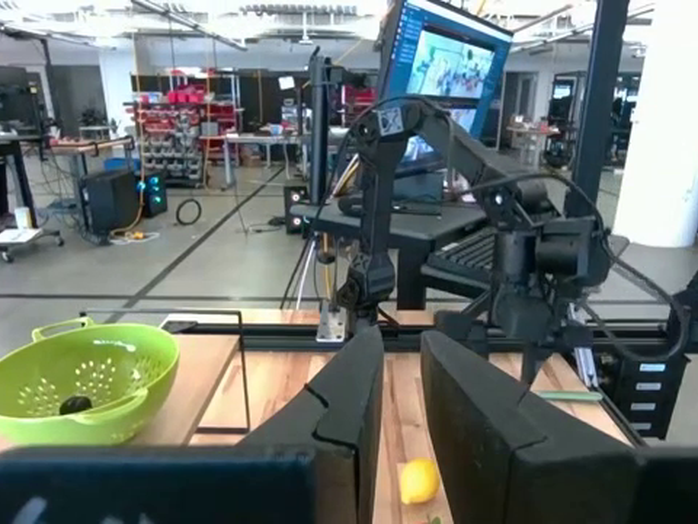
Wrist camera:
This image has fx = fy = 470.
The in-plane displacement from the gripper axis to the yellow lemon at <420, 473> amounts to 1.9 inches to the right and 11.4 inches down.
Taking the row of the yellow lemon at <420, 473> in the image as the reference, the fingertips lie above it.
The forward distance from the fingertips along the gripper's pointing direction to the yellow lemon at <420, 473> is 10.4 inches.
